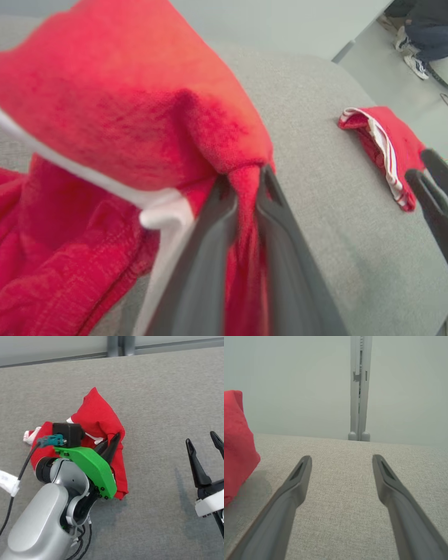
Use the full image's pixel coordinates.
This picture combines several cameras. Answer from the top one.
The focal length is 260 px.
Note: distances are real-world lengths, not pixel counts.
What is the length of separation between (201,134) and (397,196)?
37.3 cm

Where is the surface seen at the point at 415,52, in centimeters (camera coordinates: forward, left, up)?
(217.7, -175.8, 105.6)

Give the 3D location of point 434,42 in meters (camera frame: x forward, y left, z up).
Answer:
(1.975, -1.773, 1.055)

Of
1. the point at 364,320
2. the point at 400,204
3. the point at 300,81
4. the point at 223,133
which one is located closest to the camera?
the point at 223,133

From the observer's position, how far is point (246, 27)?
0.78 m

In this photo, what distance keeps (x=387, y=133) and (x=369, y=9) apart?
85.3cm

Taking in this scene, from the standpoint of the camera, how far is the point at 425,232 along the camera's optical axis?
0.36 metres

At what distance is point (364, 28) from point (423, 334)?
3.721 feet

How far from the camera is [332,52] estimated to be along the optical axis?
42.34 inches

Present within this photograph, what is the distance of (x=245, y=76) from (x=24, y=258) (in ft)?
1.01

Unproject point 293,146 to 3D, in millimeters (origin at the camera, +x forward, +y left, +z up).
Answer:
(312, -87, 27)

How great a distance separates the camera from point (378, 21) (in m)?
2.44

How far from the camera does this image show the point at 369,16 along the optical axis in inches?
37.56

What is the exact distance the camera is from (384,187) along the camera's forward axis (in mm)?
362

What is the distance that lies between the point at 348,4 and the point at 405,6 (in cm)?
208.3

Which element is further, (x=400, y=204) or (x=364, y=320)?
(x=400, y=204)

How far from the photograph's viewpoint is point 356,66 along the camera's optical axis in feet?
5.46

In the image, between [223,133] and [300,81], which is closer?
[223,133]

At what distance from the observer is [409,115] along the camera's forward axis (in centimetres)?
162.0

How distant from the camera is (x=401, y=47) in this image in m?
2.23

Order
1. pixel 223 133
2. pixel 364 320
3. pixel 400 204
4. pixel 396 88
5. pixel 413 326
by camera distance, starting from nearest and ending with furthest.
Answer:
pixel 223 133, pixel 364 320, pixel 413 326, pixel 400 204, pixel 396 88

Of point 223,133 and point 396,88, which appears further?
point 396,88
